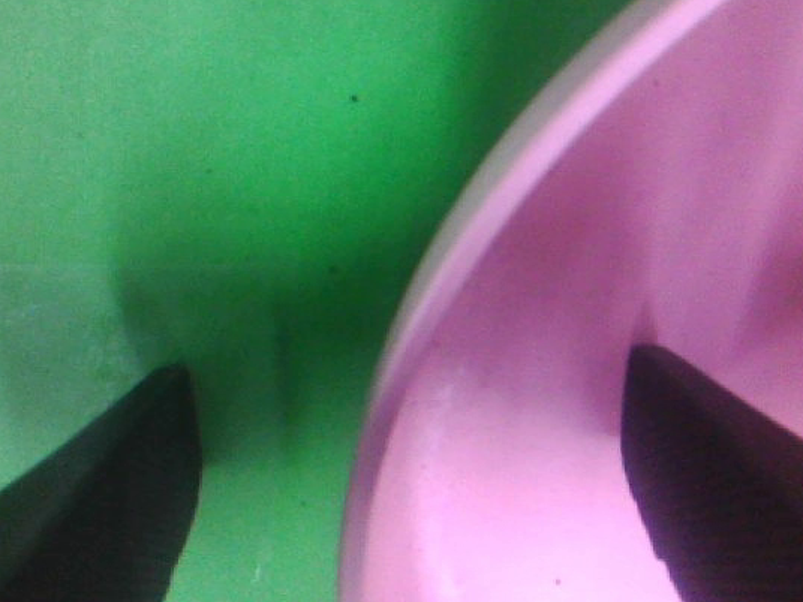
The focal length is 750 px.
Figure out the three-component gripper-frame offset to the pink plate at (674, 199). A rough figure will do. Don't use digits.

right by four centimetres, up by four centimetres and back by zero centimetres

